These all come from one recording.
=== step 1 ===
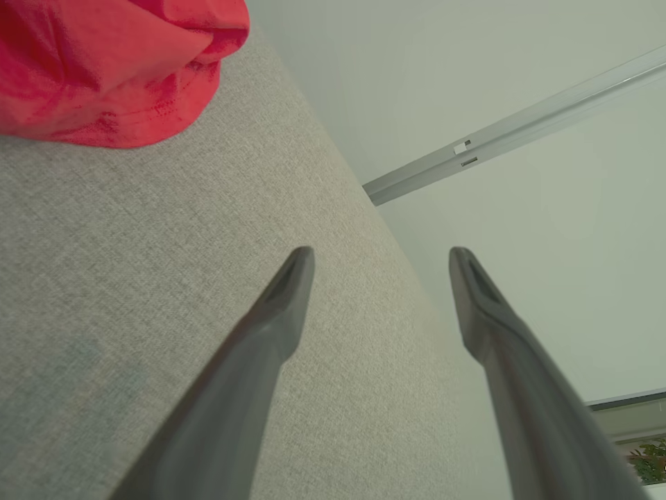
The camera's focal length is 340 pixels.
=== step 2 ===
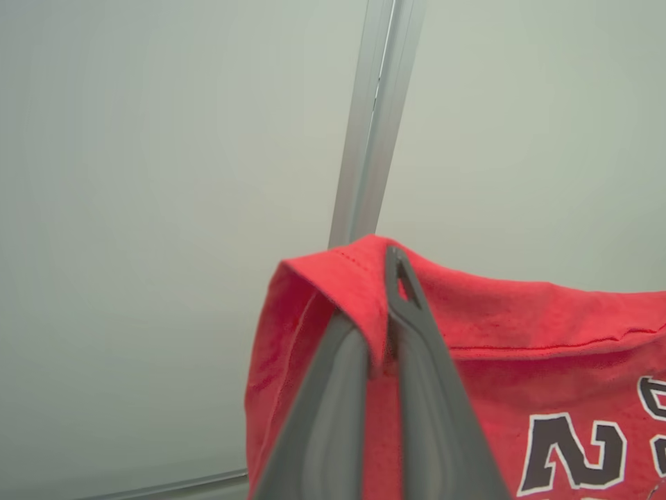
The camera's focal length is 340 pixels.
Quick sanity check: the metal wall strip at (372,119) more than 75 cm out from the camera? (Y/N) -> N
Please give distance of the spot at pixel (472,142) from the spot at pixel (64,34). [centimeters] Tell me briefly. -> About 49.1 cm apart.
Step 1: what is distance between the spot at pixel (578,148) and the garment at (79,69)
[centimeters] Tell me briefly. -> 78.9 cm or so.
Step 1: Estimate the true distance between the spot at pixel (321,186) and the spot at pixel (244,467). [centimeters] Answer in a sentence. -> That's roughly 28.5 cm.
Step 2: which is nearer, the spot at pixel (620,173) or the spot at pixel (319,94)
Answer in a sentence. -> The spot at pixel (319,94) is closest.
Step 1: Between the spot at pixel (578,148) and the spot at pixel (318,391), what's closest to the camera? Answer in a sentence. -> The spot at pixel (318,391) is closer to the camera.
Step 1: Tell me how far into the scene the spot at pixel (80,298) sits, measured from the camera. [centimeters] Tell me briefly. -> 14.5 cm from the camera.
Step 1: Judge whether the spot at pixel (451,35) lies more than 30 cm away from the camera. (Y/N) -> Y
